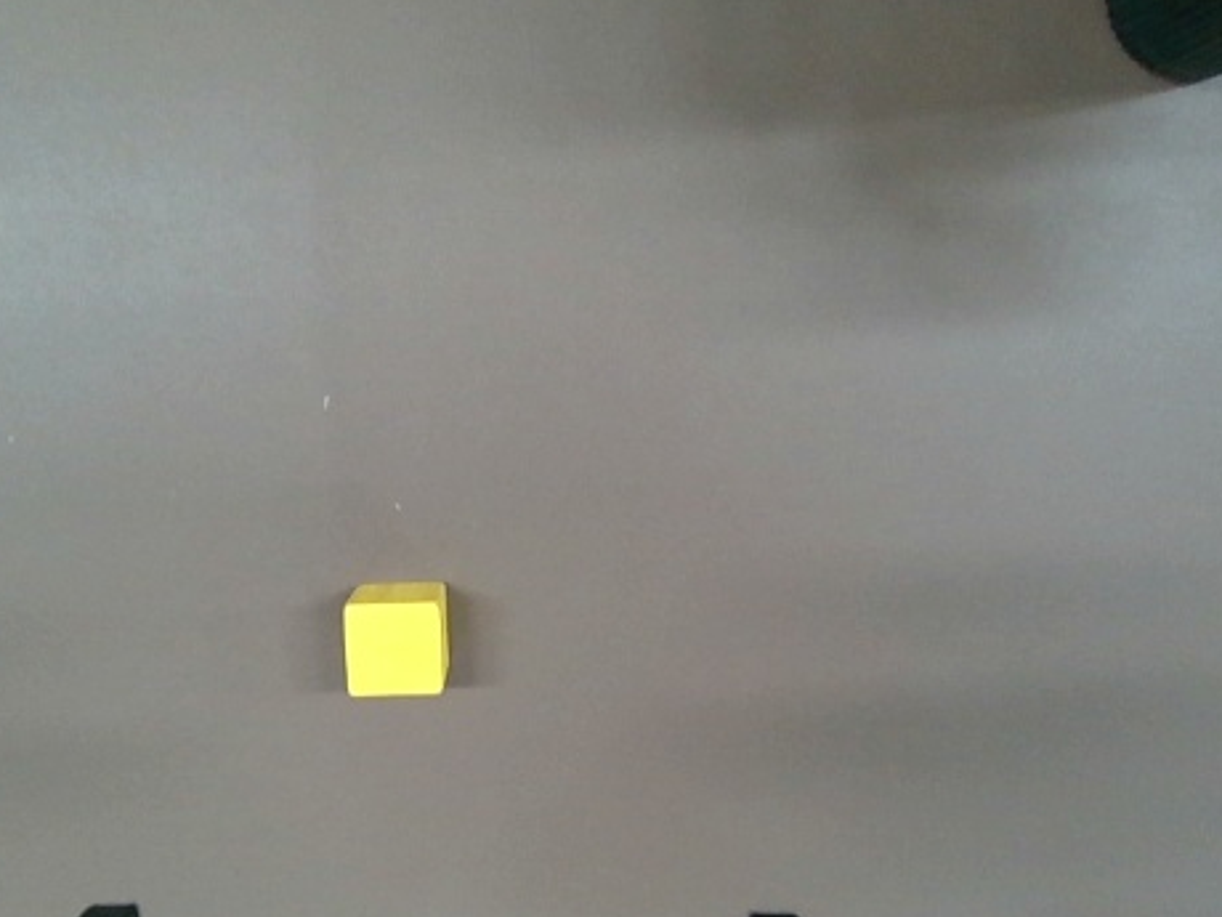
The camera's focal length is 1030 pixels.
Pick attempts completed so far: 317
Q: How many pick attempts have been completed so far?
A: 317 pick attempts
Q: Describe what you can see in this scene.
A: A single yellow block sits on a plain grey-brown surface, left of centre and toward the bottom of the view. Part of a dark, rounded object shows in the top right corner, and two small dark tips peek in at the bottom edge. There are soft shadows and a few tiny pale specks on the surface.
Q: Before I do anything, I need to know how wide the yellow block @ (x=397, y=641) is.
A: 2.1in.
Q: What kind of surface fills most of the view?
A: A plain, smooth grey-brown surface
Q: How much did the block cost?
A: I can't tell the block's price from the photo.
